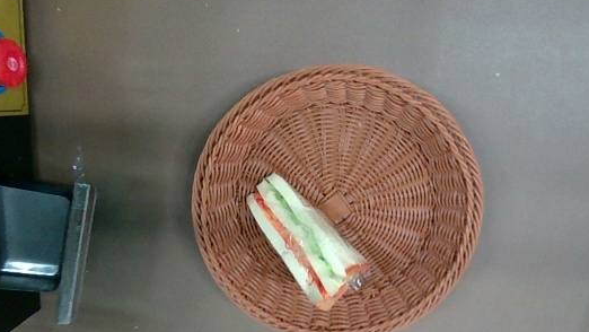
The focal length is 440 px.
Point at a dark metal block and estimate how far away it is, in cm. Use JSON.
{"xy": [31, 250], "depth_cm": 45.0}
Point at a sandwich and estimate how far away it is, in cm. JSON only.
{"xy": [309, 241], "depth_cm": 41.6}
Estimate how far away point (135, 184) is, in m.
0.500
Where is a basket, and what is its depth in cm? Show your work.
Pixel: (402, 159)
Edges: (192, 203), (483, 203)
Apparent size = 483 - 192 = 291 px
Real size ≈ 29.3 cm
Distance = focal length * real size / apparent size = 440 * 29.3 / 291 = 44.3 cm
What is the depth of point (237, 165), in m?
0.470
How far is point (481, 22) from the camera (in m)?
0.433
